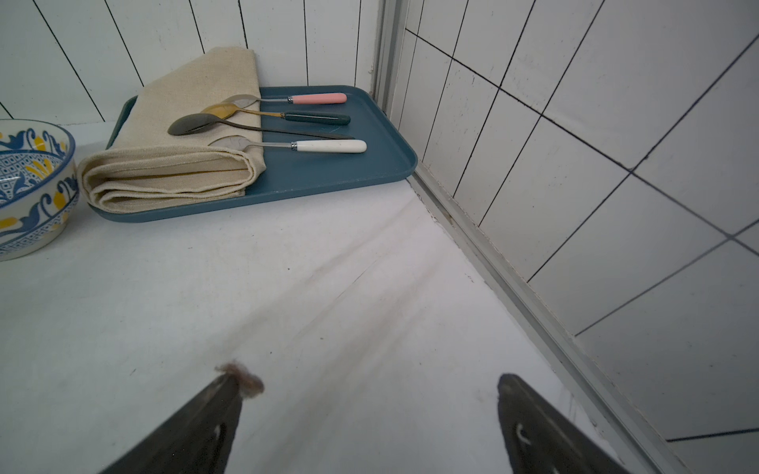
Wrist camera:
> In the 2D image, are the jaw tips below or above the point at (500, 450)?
Above.
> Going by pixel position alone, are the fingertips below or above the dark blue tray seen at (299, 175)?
Below.
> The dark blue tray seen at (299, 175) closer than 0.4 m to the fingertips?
Yes.
